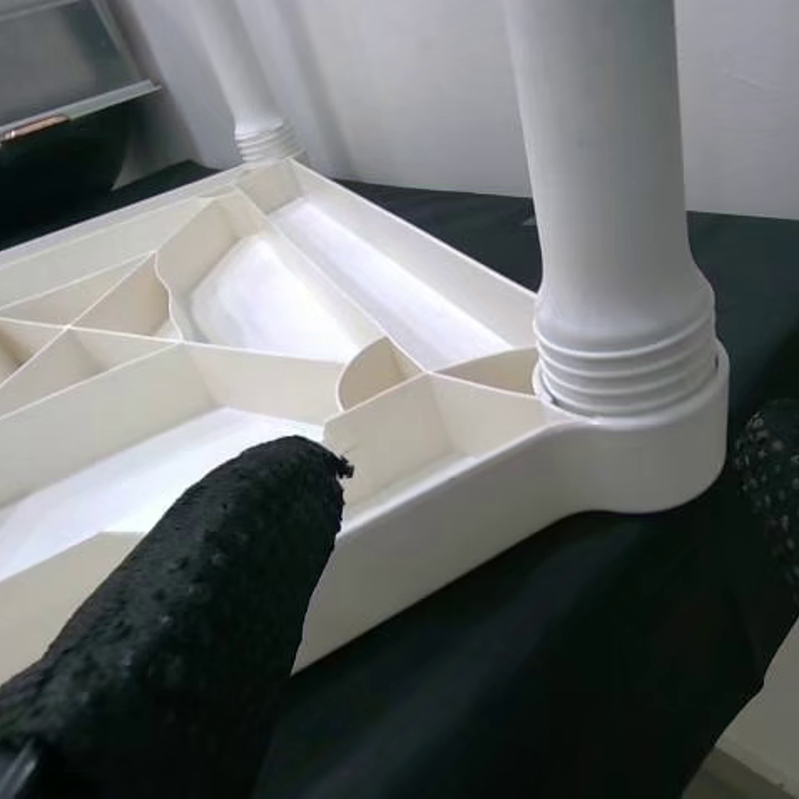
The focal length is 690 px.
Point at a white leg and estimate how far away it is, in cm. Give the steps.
Pixel: (627, 346)
Opposite edges: (537, 210), (682, 197)
Apparent size = sqrt((682 - 537)^2 + (210 - 197)^2) = 146 px
Actual size: about 3.6 cm
Distance = focal length * actual size / apparent size = 690 * 3.6 / 146 = 17.0 cm
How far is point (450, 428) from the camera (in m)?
0.22
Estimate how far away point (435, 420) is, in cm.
21.5
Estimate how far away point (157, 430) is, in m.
0.28
